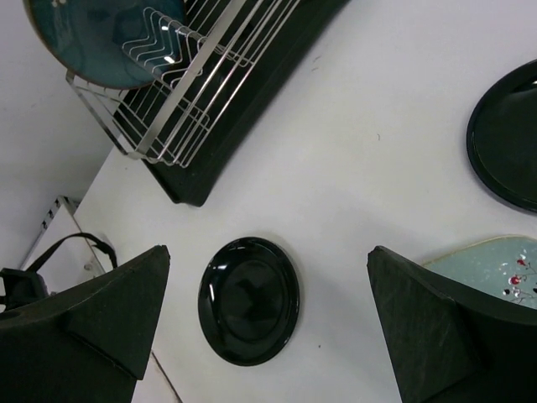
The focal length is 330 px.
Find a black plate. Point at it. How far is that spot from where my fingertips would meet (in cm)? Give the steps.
Where the fingertips would meet: pixel (268, 253), depth ≈ 14.9 cm
Black plate: pixel (248, 298), depth ≈ 40.4 cm
Ahead = object depth − fingertip depth = 40.4 − 14.9 = 25.5 cm
Right of the fingertips ≈ -2.9 cm
Down from the fingertips ≈ 9.2 cm
Distance = √(ahead² + right² + down²) = √(25.5² + (-2.9)² + 9.2²) = 27.3 cm
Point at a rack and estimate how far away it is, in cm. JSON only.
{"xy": [200, 62], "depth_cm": 36.9}
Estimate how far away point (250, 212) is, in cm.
44.6
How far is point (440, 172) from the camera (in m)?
0.331
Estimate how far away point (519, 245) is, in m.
0.265
